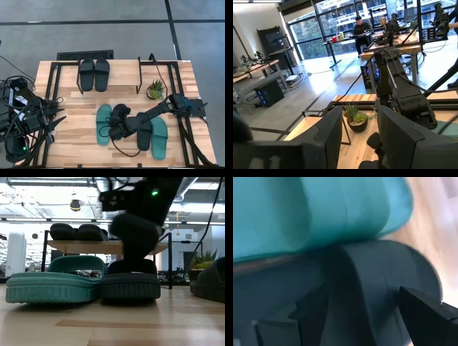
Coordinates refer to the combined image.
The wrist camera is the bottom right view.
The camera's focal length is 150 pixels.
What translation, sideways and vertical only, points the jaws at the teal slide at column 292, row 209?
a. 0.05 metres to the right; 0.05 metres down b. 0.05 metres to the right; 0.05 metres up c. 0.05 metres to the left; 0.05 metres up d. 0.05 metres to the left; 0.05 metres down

c. 0.05 metres to the left; 0.05 metres up

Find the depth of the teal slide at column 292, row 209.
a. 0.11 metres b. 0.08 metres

a. 0.11 metres

